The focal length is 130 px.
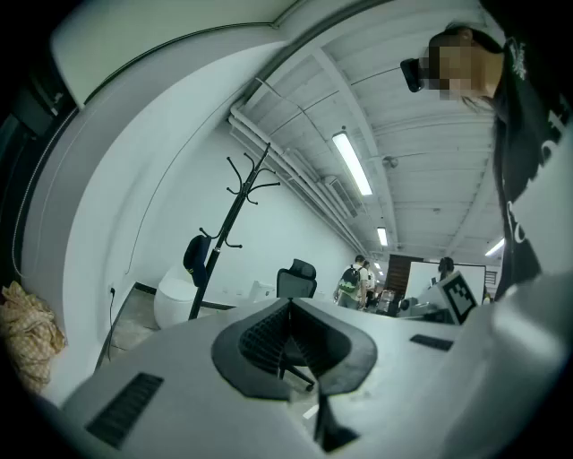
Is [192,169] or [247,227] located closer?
[192,169]

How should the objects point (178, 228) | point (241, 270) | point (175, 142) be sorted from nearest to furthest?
point (175, 142), point (178, 228), point (241, 270)

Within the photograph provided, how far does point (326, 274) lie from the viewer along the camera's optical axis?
3.747 metres

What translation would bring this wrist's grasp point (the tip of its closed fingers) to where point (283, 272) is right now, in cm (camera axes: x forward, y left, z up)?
(122.2, 5.6, -37.2)

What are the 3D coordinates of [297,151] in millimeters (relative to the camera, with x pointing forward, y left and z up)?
(2168, -167, 1388)

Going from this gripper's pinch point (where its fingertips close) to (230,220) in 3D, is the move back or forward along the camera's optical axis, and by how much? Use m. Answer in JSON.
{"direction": "forward", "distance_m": 0.687}

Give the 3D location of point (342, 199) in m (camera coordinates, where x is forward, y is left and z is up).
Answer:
(2.685, -1.139, 0.644)

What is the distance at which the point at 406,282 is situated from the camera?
4.038 metres

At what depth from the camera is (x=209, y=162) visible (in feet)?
5.442

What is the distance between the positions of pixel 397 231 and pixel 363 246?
161.0cm

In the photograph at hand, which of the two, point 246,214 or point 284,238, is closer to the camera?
point 246,214

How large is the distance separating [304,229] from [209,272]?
2.488 metres

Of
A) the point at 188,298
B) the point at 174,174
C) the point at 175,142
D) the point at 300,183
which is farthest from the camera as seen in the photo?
the point at 300,183

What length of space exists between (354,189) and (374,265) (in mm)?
3851

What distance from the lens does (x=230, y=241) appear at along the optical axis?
1945 millimetres

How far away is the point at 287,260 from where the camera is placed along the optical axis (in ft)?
8.972

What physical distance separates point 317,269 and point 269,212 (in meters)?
2.029

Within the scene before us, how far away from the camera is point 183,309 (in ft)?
3.065

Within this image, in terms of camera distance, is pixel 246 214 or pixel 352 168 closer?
pixel 352 168

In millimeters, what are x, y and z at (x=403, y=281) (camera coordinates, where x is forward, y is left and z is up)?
(4135, -4479, -1983)

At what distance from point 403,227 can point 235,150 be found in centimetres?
410.5

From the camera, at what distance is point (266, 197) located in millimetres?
2339

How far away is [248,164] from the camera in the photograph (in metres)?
2.070

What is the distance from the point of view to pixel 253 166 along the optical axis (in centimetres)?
91.1

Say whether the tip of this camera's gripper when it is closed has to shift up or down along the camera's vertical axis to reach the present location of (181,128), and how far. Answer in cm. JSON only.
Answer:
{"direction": "up", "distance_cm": 70.9}

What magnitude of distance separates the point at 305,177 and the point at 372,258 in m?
4.491

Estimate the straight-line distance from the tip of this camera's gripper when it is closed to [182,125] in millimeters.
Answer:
1083
